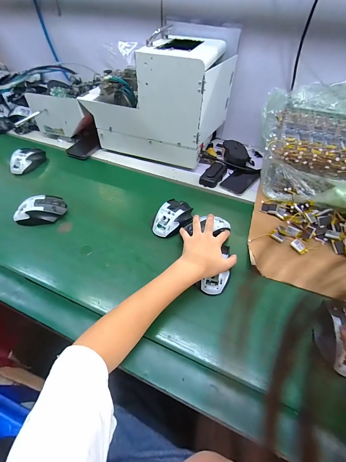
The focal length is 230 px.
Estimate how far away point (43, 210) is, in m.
0.518
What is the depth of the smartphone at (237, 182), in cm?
64.2
